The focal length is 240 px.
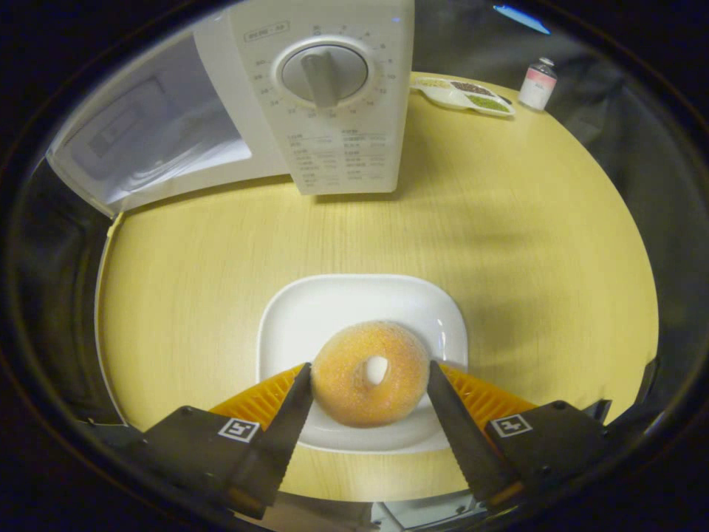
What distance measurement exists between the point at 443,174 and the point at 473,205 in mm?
49

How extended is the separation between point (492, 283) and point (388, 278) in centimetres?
8.8

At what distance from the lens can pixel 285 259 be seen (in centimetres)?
19.1

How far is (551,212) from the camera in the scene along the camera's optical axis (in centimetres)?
18.4

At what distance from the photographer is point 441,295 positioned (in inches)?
6.37

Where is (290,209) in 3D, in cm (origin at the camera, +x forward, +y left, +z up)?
(20.9, 6.0, 6.0)

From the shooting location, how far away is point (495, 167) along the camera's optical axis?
210 millimetres

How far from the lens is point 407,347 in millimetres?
132

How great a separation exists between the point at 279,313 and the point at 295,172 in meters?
0.126

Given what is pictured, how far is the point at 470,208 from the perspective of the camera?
193 mm

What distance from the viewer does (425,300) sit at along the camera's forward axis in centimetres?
16.2

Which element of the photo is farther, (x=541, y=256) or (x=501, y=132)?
(x=501, y=132)

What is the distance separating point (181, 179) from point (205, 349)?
20.6 cm

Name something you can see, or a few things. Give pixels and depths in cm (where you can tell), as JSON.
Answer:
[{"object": "little bottle", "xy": [536, 83]}, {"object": "sugared donut", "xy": [368, 380], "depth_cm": 12.6}, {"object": "white plate", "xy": [338, 310], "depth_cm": 16.8}, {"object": "white microwave", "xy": [338, 103], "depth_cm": 10.2}]

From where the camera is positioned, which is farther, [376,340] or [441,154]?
[441,154]

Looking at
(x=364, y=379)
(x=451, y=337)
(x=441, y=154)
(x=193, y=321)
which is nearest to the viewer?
(x=364, y=379)

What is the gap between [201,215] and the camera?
22.0 cm

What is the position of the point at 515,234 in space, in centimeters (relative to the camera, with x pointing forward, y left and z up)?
(17.9, -14.8, 3.4)
